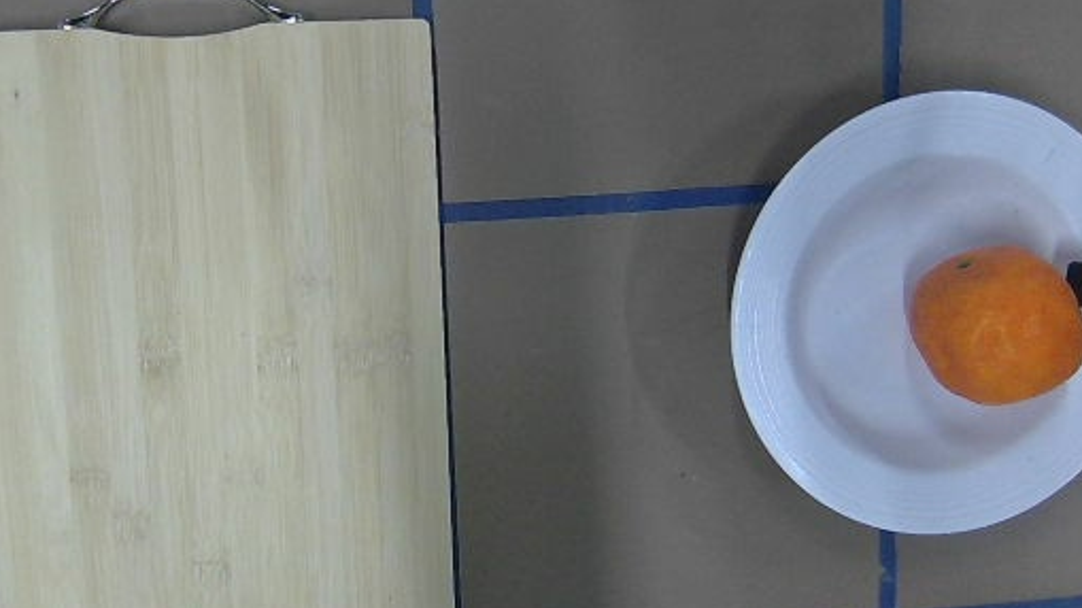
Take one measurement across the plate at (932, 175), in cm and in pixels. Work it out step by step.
True size ≈ 22.1 cm
Opposite edges: (908, 98), (908, 532)
Size in the image = 532 − 98 = 434 px
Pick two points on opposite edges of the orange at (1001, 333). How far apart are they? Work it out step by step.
True size ≈ 7.6 cm
Opposite edges: (961, 253), (1032, 395)
Size in the image = √((1032 − 961)² + (395 − 253)²) = 159 px
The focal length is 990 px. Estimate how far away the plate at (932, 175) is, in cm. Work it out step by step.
Distance from the camera = focal length × true size ÷ size in the image = 990 × 22.1 ÷ 434 = 50.4 cm
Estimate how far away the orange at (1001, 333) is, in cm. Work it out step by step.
Distance from the camera = focal length × true size ÷ size in the image = 990 × 7.6 ÷ 159 = 47.3 cm
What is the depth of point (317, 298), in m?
0.491
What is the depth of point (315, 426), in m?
0.498
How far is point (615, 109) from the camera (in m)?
0.501
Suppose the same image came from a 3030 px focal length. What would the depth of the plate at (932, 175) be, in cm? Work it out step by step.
Distance from the camera = focal length × true size ÷ size in the image = 3030 × 22.1 ÷ 434 = 154.3 cm
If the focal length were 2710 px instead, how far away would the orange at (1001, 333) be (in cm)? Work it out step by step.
Distance from the camera = focal length × true size ÷ size in the image = 2710 × 7.6 ÷ 159 = 129.5 cm
